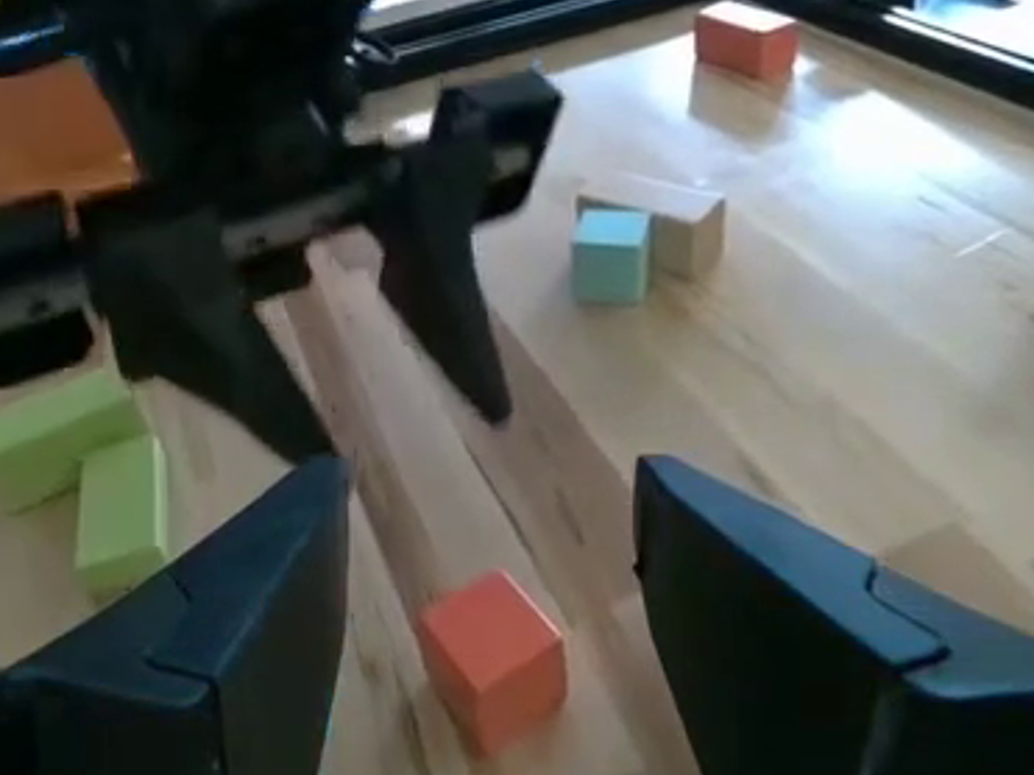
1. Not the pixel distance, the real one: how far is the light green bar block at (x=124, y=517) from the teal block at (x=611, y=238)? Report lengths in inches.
Approximately 8.8 inches
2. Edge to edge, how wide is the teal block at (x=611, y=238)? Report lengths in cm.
Approximately 3.1 centimetres
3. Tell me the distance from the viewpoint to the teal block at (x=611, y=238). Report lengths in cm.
Approximately 38.5 centimetres
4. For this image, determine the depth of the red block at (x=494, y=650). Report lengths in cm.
Approximately 23.7 centimetres
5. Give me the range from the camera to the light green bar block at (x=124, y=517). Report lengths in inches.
Approximately 12.5 inches
